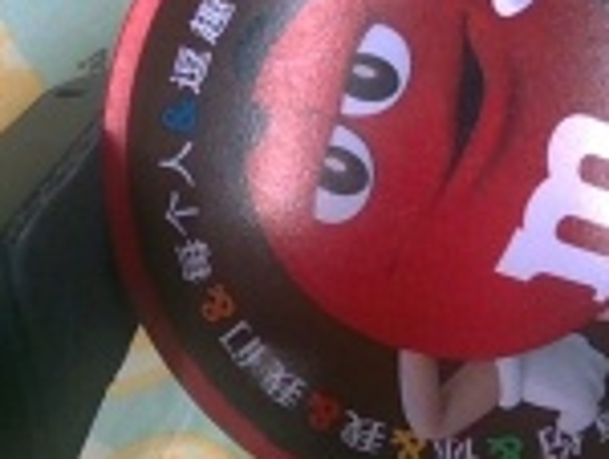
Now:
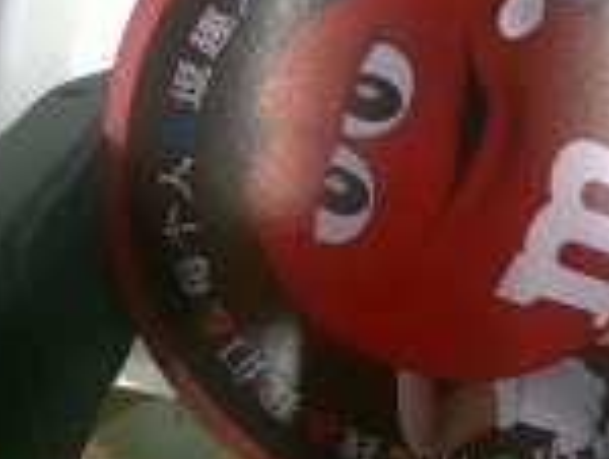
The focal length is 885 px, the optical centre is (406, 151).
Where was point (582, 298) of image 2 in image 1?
moved
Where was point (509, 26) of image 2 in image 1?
moved
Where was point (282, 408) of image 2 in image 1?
moved
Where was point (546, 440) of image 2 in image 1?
moved
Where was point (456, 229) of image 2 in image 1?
moved
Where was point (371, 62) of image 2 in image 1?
moved
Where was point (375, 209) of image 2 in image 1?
moved
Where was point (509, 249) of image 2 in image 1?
moved
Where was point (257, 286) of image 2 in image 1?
moved
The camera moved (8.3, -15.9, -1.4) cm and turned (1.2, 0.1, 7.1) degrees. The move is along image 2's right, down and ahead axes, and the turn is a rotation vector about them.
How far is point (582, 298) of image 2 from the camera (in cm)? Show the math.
Match in image 1: it moved, so can't triangulate
Estimated depth ≈ 7.9 cm
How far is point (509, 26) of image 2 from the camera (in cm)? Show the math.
Match in image 1: it moved, so can't triangulate
Estimated depth ≈ 7.5 cm
